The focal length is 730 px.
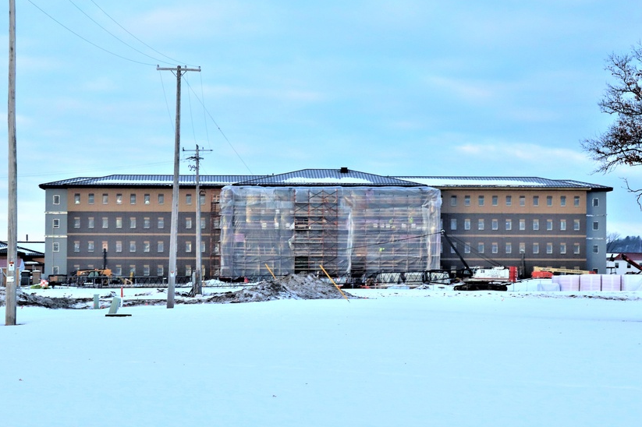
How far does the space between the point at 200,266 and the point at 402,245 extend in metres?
32.4

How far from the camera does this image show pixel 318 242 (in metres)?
76.5

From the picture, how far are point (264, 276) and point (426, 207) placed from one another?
1881cm

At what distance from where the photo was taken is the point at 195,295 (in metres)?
43.6

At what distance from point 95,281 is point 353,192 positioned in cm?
2789

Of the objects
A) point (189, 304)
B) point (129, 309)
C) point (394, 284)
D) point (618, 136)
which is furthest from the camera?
point (394, 284)

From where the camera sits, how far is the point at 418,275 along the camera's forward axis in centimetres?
7384

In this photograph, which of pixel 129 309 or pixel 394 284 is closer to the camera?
pixel 129 309

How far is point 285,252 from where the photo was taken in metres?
76.5

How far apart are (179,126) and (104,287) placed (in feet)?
127

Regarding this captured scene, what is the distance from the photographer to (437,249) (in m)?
77.5

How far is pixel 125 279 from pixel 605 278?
157 ft

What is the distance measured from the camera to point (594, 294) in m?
51.5

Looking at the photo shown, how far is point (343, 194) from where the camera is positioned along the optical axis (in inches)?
3087

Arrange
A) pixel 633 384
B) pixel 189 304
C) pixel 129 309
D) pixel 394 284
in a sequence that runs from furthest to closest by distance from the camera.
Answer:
pixel 394 284, pixel 189 304, pixel 129 309, pixel 633 384

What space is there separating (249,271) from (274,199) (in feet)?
26.8

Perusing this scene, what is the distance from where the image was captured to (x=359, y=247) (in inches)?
3012

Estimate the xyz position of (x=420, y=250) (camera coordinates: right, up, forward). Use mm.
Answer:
(10347, -3870, 76625)

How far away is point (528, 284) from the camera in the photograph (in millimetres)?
57745

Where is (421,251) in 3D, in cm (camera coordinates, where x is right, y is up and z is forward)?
(1051, -395, 7662)

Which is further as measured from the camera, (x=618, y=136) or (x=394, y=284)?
(x=394, y=284)

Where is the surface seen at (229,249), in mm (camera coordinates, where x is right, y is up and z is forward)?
(-9420, -3746, 75783)

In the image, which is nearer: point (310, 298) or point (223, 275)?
point (310, 298)
